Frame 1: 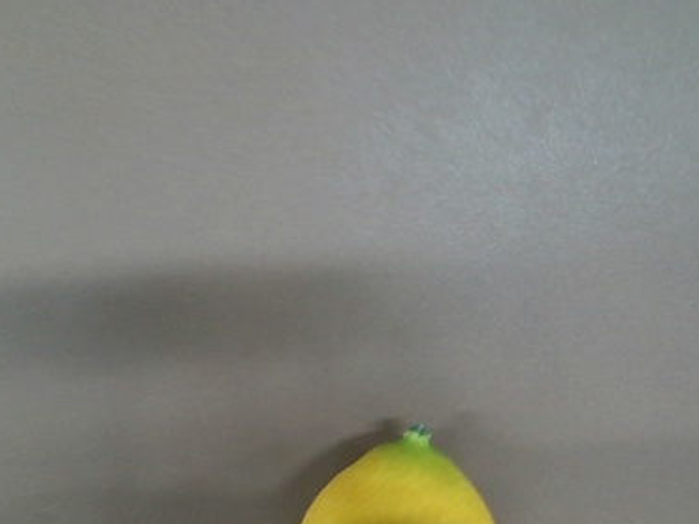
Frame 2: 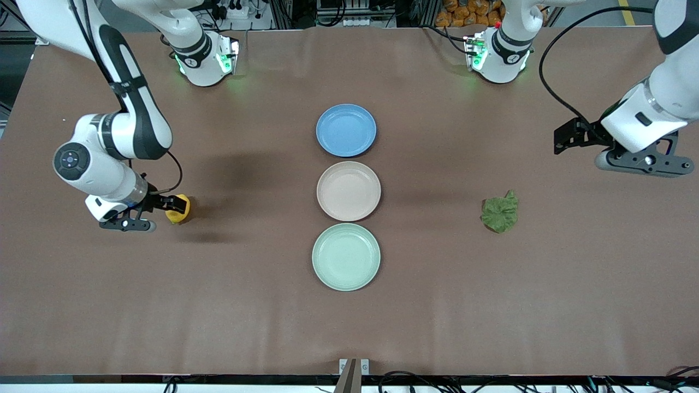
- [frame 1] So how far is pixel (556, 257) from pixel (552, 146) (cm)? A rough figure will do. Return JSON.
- {"answer_cm": 4}
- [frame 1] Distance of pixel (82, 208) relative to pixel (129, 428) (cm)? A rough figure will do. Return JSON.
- {"answer_cm": 8}
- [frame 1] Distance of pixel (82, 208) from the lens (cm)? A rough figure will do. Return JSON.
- {"answer_cm": 25}
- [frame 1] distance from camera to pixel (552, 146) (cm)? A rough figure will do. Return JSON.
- {"answer_cm": 24}
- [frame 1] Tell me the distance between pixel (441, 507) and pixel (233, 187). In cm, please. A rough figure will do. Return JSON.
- {"answer_cm": 12}
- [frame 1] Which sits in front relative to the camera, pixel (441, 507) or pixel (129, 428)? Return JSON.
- {"answer": "pixel (441, 507)"}
